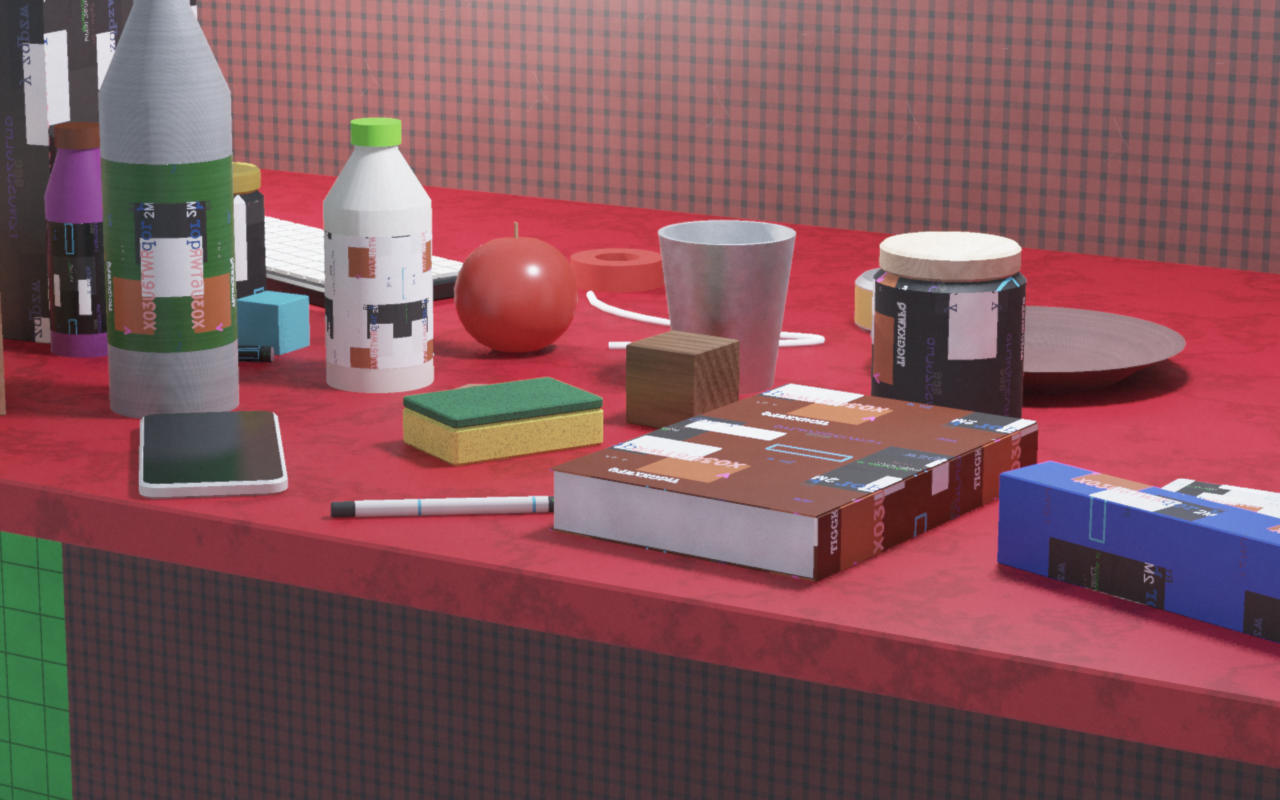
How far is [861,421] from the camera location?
5.375 feet

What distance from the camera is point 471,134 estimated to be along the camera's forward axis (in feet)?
8.363

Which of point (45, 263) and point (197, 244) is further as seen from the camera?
point (45, 263)

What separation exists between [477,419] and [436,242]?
673 millimetres

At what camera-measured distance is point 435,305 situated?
2.096 meters

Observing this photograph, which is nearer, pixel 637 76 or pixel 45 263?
pixel 45 263

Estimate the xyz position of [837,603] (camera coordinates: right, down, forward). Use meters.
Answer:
(0.092, 0.095, 1.428)

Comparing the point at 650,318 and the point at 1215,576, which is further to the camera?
the point at 650,318

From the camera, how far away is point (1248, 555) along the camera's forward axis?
137.6cm

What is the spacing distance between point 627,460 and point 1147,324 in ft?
1.671

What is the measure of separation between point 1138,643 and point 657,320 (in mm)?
713

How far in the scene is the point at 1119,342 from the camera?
6.340 ft

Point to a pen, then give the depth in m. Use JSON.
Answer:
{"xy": [442, 506], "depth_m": 1.571}

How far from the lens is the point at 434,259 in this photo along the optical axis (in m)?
2.169

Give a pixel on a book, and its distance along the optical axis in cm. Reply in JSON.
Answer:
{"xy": [792, 479], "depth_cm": 152.0}

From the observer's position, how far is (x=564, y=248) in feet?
7.561

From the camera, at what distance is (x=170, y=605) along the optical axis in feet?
9.263

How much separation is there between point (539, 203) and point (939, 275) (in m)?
0.832

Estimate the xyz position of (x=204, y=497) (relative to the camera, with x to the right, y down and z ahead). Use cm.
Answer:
(-22.9, 5.1, 160.7)
